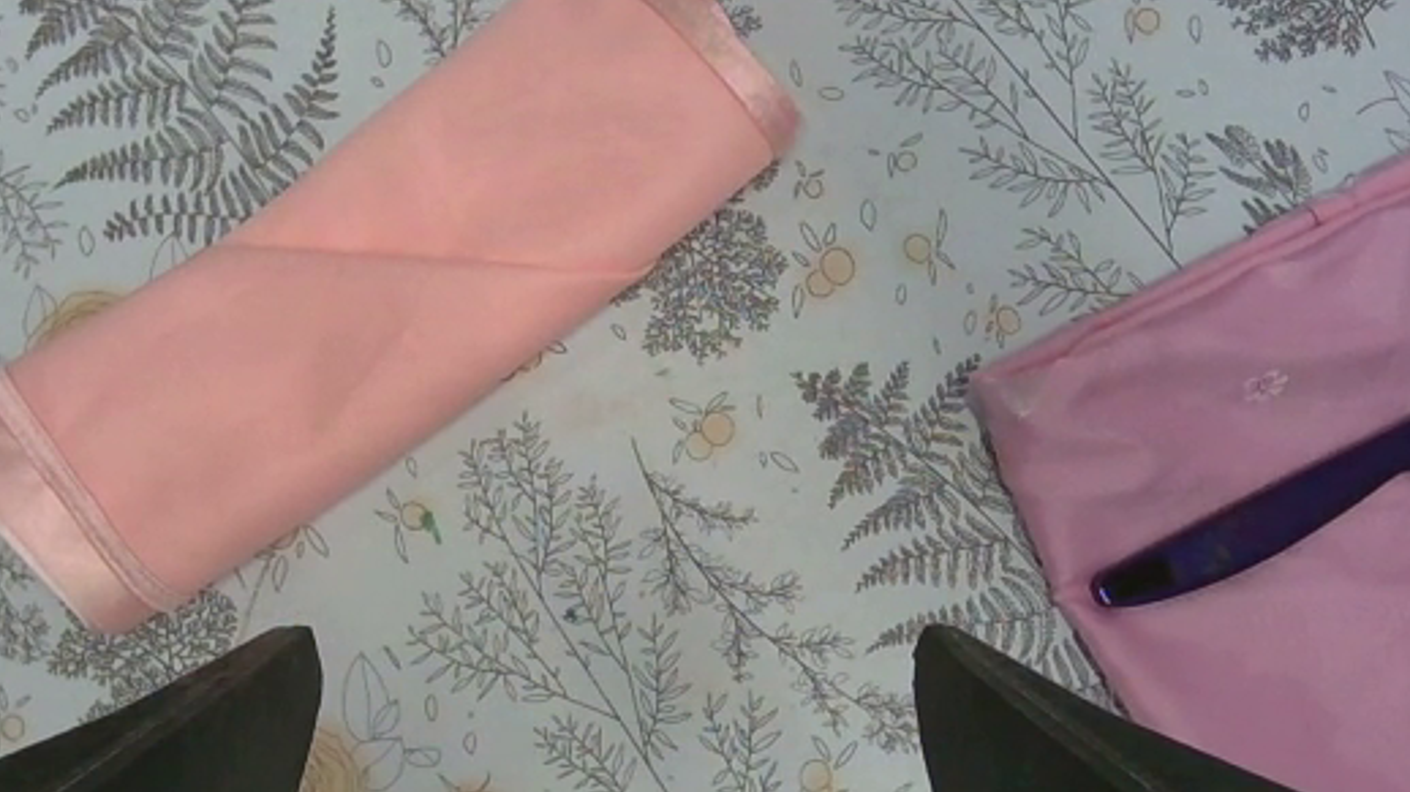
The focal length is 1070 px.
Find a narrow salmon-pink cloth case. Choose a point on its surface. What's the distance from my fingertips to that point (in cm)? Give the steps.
Where the fingertips would meet: at (611, 653), depth ~ 14.9 cm
Narrow salmon-pink cloth case: at (205, 415), depth ~ 29.9 cm
Ahead = object depth - fingertip depth = 29.9 - 14.9 = 15.0 cm
Right of the fingertips ~ -11.5 cm
Down from the fingertips ~ -4.7 cm
Distance = sqrt(ahead**2 + right**2 + down**2) = sqrt(15.0**2 + (-11.5)**2 + (-4.7)**2) = 19.5 cm
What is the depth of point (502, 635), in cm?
31.7
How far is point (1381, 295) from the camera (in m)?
0.298
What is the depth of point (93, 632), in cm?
32.4
